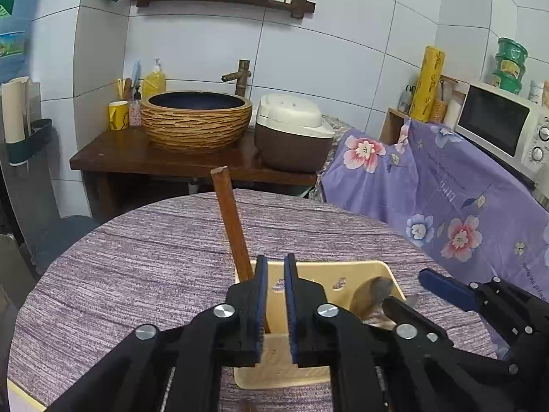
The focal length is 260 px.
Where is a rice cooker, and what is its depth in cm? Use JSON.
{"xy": [291, 134], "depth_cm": 64.4}
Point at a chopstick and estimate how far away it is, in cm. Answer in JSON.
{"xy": [230, 220], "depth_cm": 16.6}
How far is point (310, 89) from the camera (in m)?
1.058
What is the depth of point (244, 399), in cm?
21.3
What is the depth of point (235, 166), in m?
0.708
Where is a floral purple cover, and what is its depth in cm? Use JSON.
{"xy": [462, 206], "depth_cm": 67.1}
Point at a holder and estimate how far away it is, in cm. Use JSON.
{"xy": [357, 271], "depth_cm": 22.3}
